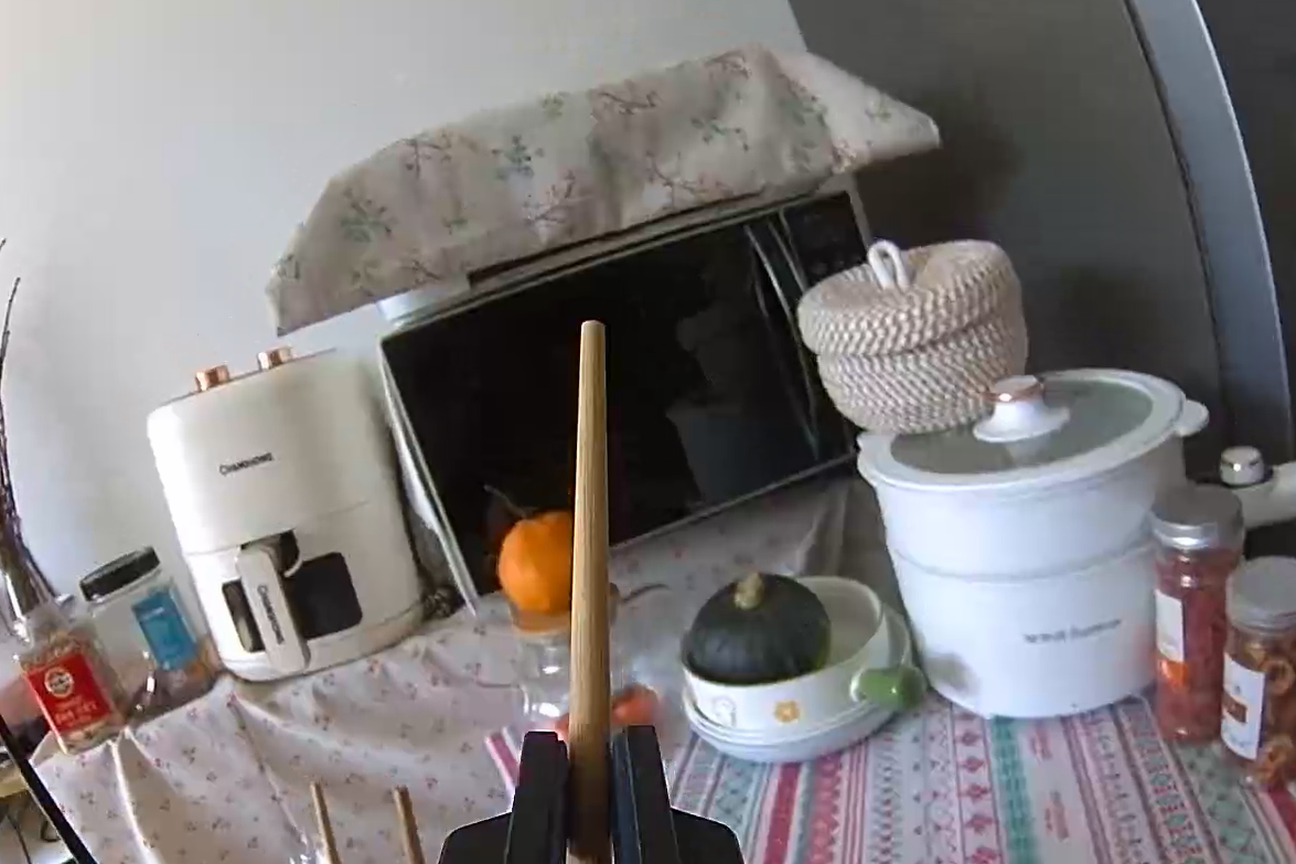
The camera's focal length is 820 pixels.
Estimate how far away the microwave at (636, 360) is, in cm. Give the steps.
Actual size ~ 26.5 cm
Endpoints: (593, 244), (696, 518)
Size in pixels = sqrt((696 - 593)**2 + (518 - 244)**2) = 293 px
Distance from the camera = focal length * actual size / size in pixels = 820 * 26.5 / 293 = 74.2 cm
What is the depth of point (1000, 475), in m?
0.435
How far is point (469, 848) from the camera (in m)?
0.093
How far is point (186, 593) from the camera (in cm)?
80.2
